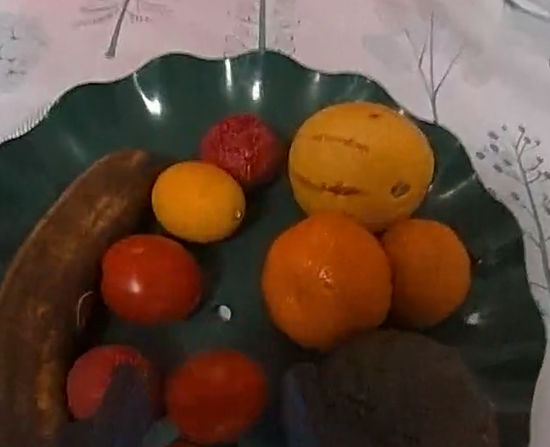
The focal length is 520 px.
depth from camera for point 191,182 0.187 metres
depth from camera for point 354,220 0.174 metres
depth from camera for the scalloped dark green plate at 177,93 0.228 metres
